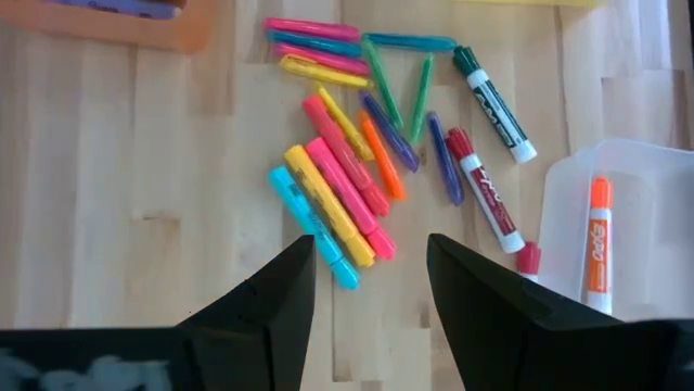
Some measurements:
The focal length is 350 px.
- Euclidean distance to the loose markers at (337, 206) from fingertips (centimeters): 19
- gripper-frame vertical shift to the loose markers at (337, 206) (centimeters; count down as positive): 6
